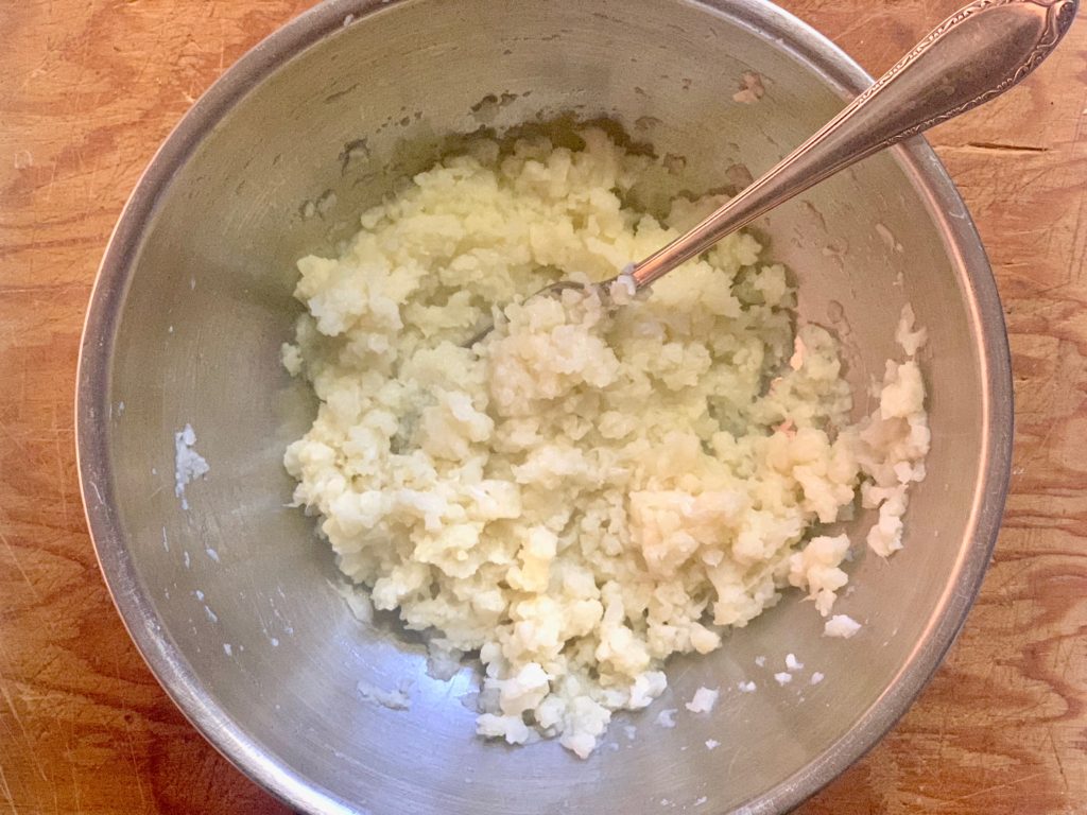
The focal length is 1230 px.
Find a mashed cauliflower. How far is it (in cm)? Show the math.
Pixel: (580, 435)
Endpoints: (297, 291), (889, 552)
Apparent size = sqrt((889 - 297)^2 + (552 - 291)^2) = 647 px
True size: about 17.5 cm
Distance from the camera = focal length * true size / apparent size = 1230 * 17.5 / 647 = 33.3 cm
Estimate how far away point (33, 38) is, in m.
0.336
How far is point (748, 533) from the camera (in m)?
0.321
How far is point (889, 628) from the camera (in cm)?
30.1
